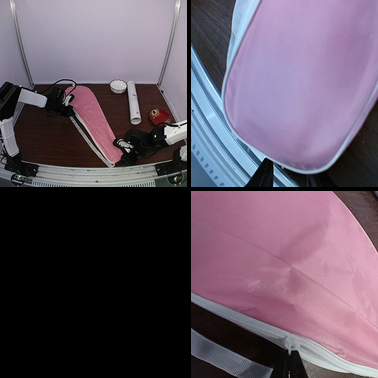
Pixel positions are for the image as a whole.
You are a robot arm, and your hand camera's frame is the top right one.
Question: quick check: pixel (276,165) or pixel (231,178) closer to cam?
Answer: Pixel (276,165)

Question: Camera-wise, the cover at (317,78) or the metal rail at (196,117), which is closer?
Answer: The cover

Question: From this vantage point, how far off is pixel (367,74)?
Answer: About 6.8 centimetres

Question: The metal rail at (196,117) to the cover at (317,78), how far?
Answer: About 14.9 centimetres

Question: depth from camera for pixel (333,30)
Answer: About 6.9 centimetres

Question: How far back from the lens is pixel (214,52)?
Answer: About 11.6 centimetres

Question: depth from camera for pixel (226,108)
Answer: About 10.9 centimetres

